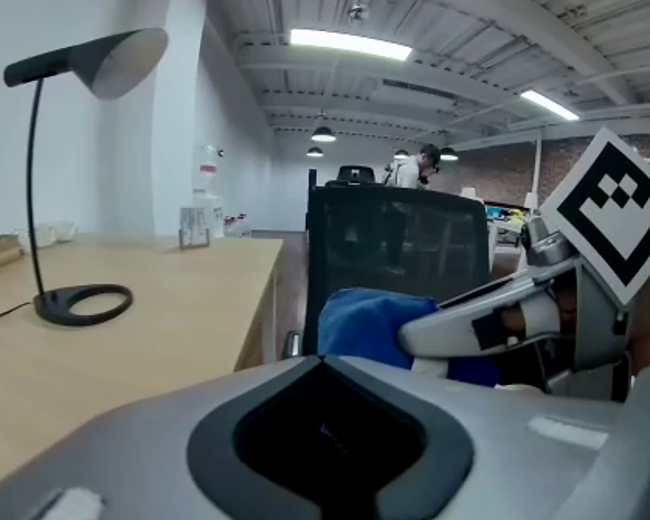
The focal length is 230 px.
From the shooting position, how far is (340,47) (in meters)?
1.79

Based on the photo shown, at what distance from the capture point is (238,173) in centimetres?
335.3

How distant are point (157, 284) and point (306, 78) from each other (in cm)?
447.7

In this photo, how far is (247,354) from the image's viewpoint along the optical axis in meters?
0.32

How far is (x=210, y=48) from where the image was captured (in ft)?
5.89

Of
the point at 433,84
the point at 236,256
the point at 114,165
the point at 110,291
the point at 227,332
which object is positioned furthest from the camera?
the point at 433,84

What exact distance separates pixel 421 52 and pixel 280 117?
3126mm

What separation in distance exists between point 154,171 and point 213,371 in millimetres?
1307

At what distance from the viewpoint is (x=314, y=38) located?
1.65 meters

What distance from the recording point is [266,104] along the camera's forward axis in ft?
13.54

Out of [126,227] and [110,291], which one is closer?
[110,291]

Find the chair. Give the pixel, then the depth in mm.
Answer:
(393, 241), 564 mm

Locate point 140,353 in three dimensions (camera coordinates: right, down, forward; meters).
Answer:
(-0.244, 0.128, 0.253)

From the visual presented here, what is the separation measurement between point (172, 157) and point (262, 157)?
11.814 feet

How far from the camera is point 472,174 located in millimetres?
4828

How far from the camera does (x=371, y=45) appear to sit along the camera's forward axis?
173.8 centimetres

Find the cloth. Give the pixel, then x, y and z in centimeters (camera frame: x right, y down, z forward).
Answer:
(362,318), at (2.8, 4.4, 17.3)

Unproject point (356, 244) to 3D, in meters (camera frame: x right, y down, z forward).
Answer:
(0.074, -0.037, 0.554)

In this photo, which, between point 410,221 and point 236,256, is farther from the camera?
point 236,256
